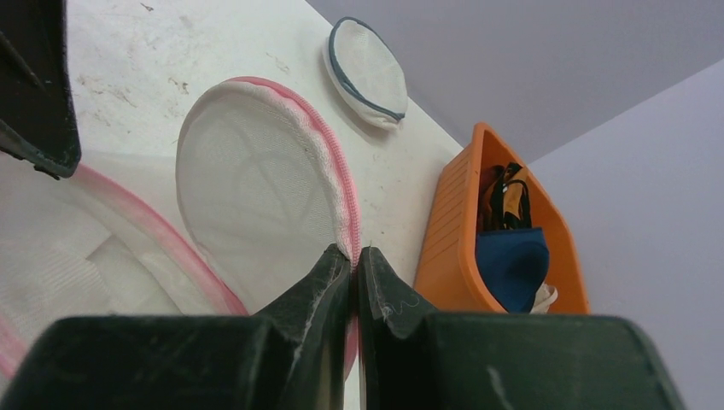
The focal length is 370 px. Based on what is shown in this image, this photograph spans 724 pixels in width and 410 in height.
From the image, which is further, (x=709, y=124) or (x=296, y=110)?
(x=709, y=124)

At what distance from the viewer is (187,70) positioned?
0.37 m

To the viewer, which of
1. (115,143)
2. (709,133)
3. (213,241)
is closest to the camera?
(213,241)

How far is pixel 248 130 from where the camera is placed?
6.17 inches

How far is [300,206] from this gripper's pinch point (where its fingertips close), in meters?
0.03

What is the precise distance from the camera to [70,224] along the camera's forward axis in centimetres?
23.7

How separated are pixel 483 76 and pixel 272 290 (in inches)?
25.85

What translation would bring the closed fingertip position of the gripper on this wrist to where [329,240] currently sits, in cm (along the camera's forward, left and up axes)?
(0.3, 0.9, 0.3)

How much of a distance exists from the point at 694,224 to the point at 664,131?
0.19 meters

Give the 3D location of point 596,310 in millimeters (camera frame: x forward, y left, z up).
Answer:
(574, -371, -166)

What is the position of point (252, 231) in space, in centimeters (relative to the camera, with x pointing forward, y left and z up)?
(18.9, 5.5, -1.4)

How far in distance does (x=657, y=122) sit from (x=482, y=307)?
0.58 meters

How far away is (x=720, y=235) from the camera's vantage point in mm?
504

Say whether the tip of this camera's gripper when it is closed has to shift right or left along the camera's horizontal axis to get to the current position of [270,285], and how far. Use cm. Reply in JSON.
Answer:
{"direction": "left", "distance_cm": 4.4}

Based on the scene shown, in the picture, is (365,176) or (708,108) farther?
(708,108)

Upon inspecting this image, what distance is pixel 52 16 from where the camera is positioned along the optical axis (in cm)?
12.7

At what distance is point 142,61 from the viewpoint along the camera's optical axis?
0.33 meters

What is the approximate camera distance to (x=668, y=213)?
56.7 centimetres

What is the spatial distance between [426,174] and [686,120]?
0.45m

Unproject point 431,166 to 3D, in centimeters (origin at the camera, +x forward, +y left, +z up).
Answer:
(64.4, -12.6, 6.5)

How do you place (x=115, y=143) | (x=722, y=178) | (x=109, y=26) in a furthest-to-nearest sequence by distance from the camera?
(x=722, y=178), (x=109, y=26), (x=115, y=143)

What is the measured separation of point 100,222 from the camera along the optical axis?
0.818ft

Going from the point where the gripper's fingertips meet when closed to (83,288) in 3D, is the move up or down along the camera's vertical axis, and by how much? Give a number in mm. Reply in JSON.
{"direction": "down", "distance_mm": 33}

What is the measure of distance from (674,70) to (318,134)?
801mm

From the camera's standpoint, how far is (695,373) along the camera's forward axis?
451mm

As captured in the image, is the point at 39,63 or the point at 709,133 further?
the point at 709,133
